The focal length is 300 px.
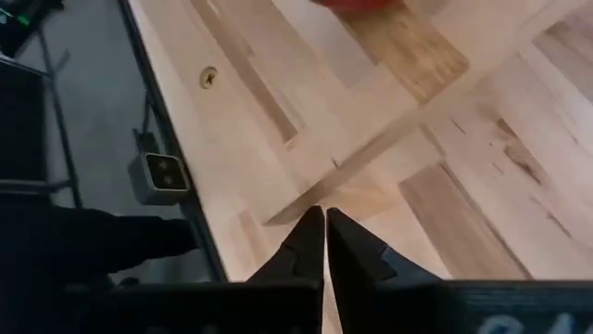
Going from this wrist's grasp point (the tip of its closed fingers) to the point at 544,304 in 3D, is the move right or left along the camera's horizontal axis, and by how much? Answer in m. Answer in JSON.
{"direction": "right", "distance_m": 0.019}

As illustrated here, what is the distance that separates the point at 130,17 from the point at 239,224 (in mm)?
355

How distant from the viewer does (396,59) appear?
0.253 meters

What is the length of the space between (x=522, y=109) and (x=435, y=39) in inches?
3.30

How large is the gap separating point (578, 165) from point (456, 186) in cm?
7.2

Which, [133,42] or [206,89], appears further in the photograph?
[133,42]

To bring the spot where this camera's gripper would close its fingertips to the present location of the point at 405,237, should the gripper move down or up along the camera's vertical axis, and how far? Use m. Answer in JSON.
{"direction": "down", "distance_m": 0.036}

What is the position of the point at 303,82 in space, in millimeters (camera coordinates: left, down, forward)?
(-1, -81, 289)

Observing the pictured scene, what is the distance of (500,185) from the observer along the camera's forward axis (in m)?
0.207

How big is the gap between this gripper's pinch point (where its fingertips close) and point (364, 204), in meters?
0.143

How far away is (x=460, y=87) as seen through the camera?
0.228 metres

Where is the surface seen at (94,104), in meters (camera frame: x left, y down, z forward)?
(1.185, -0.355, 1.699)

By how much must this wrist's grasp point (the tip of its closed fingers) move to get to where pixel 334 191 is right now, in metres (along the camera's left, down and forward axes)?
(-0.018, 0.003, 0.150)

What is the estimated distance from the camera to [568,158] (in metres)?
0.193

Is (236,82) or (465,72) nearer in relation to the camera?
(465,72)

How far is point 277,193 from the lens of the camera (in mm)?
283

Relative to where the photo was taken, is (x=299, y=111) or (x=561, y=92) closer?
(x=561, y=92)

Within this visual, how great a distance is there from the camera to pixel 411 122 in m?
0.240

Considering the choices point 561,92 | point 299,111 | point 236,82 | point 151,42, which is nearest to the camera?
point 561,92

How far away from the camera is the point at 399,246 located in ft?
0.755

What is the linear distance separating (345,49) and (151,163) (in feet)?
0.714

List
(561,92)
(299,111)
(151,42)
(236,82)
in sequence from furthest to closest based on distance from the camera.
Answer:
(151,42) → (236,82) → (299,111) → (561,92)

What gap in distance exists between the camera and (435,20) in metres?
0.243

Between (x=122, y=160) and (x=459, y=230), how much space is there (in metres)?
1.686

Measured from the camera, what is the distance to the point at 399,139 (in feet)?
0.793

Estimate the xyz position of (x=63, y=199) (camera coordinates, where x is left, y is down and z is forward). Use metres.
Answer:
(1.392, 0.195, 1.730)

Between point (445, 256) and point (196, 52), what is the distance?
338 mm
